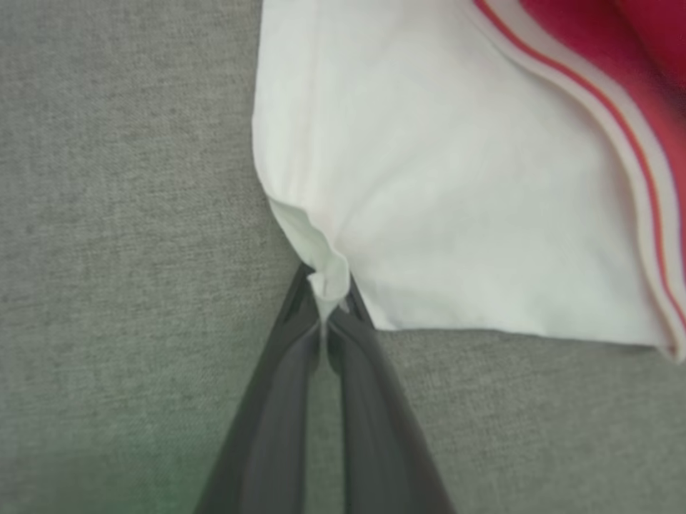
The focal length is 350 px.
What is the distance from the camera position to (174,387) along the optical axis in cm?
8.8

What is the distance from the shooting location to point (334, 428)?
0.09 meters

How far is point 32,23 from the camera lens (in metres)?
0.10

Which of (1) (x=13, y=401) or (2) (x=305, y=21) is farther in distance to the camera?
(2) (x=305, y=21)

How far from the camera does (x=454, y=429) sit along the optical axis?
0.10 metres

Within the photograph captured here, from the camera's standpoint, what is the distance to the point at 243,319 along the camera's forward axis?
0.09m

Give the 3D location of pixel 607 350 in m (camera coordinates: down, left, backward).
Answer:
(0.027, -0.076, -0.107)

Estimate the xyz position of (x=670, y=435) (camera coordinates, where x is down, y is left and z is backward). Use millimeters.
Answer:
(53, -97, -108)

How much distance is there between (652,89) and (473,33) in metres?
0.06

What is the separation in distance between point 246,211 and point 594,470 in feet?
0.40

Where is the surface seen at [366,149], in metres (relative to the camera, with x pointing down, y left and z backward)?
(-0.031, -0.007, -0.102)

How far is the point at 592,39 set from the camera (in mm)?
114

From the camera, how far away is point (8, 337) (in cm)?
8.3

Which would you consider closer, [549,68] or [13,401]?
[13,401]

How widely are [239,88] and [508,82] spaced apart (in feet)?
0.27

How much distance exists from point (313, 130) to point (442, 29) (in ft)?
0.18

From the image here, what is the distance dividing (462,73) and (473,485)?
0.12 m

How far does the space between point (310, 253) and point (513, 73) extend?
3.35 inches

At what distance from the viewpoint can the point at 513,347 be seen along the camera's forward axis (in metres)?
0.10

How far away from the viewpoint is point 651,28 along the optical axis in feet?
0.34
